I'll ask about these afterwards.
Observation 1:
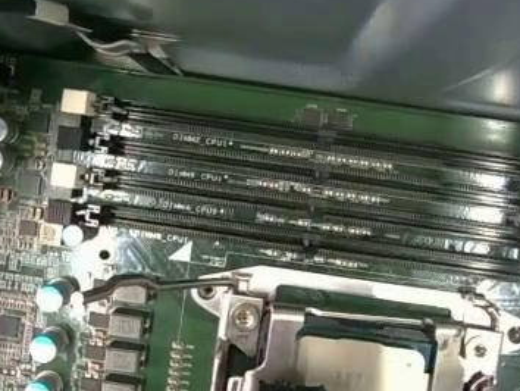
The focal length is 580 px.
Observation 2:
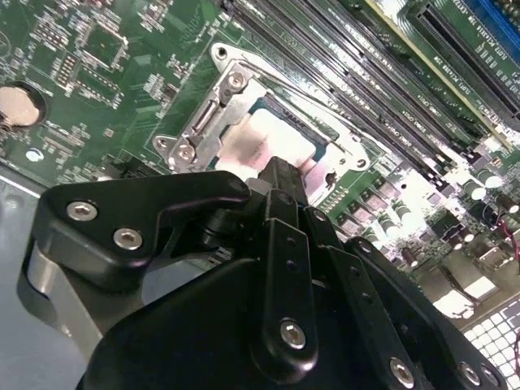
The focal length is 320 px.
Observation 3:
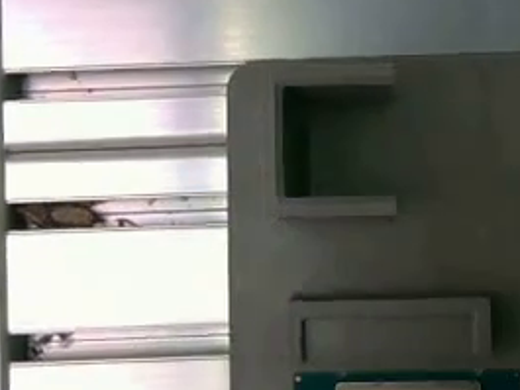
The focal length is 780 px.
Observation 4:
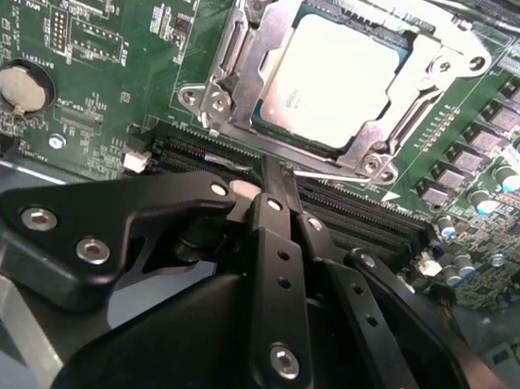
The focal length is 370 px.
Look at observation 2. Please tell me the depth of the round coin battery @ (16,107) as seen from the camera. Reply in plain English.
I'd estimate 0.156m.
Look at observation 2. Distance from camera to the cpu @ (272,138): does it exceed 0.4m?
no
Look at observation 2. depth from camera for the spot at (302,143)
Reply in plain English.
0.168m or so.
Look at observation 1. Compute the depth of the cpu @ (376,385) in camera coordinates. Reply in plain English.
Estimated at 0.171m.
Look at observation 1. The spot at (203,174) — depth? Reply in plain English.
0.175m.
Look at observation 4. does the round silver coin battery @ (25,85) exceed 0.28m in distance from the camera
no
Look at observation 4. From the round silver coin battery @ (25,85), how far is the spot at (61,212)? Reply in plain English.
Roughly 0.108m.
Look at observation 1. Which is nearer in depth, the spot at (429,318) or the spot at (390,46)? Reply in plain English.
The spot at (390,46), I think.
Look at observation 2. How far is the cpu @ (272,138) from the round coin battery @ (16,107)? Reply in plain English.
~0.127m
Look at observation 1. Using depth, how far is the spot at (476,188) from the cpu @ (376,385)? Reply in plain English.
Estimated: 0.065m.
